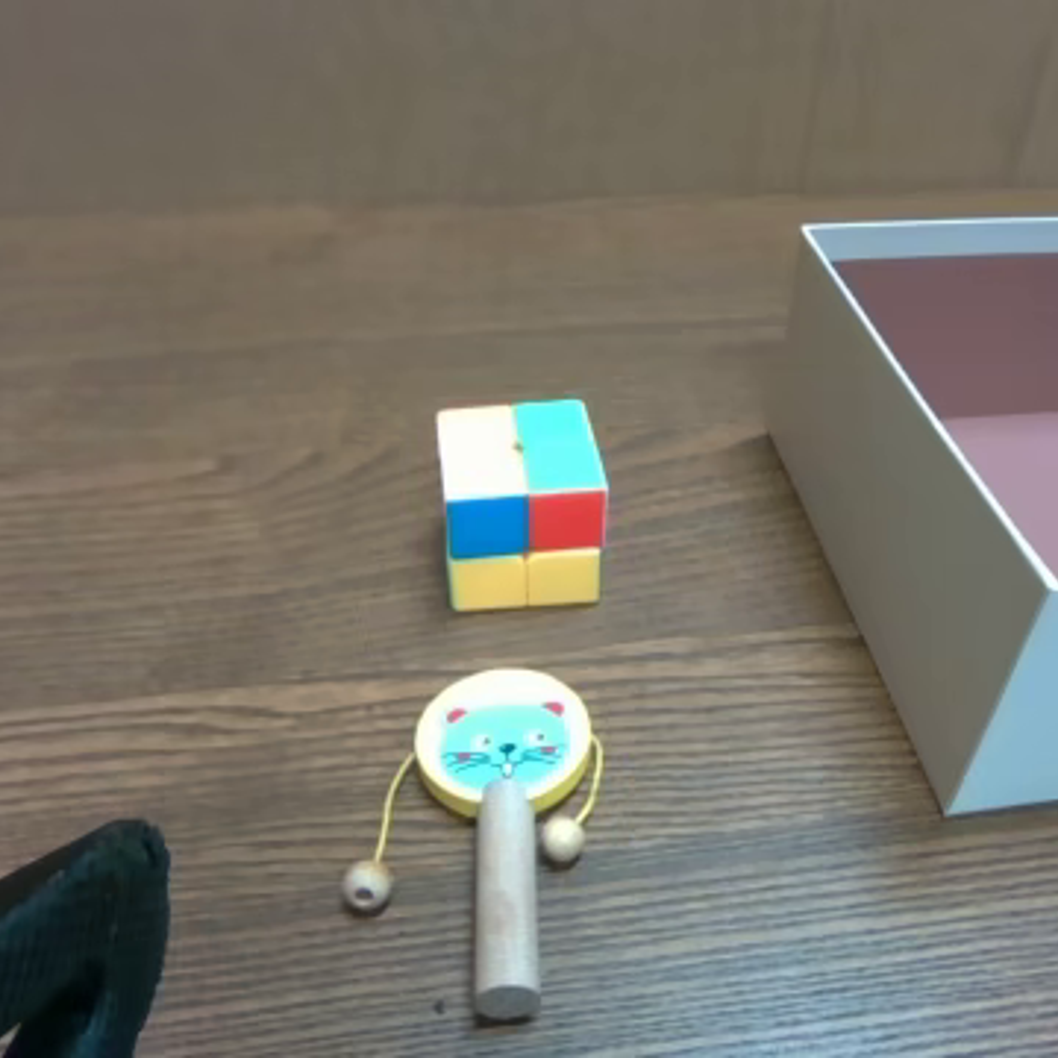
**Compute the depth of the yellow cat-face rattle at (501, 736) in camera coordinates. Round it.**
Depth: 27 centimeters.

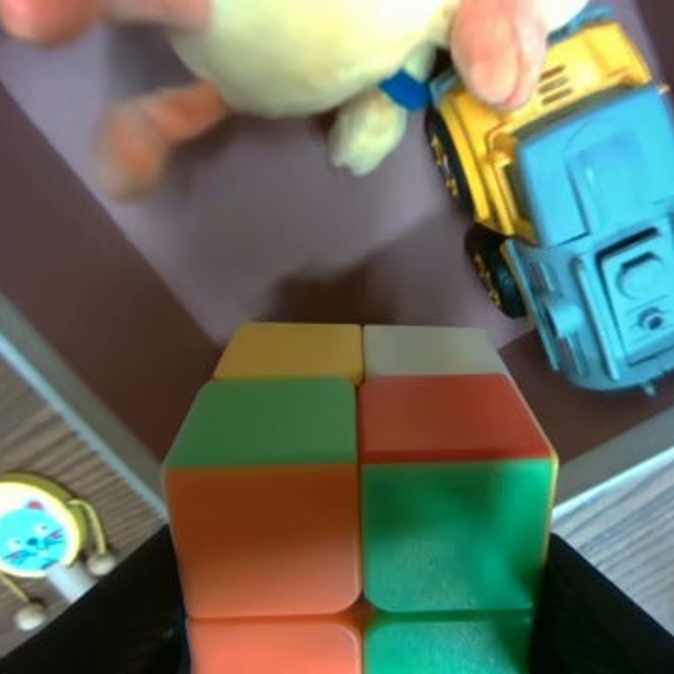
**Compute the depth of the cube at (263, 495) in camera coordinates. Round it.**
Depth: 7 centimeters.

